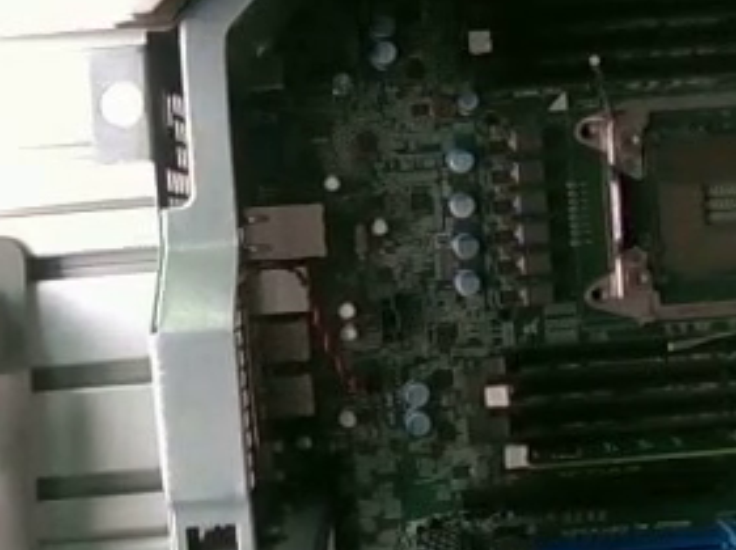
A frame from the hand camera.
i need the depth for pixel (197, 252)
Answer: 217 mm
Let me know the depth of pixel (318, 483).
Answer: 347 mm
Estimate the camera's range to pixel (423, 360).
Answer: 352 mm
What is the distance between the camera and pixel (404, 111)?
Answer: 349 mm
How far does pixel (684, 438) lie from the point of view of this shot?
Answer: 340 mm
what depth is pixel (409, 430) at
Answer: 348 mm
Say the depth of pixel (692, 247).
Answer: 346 mm
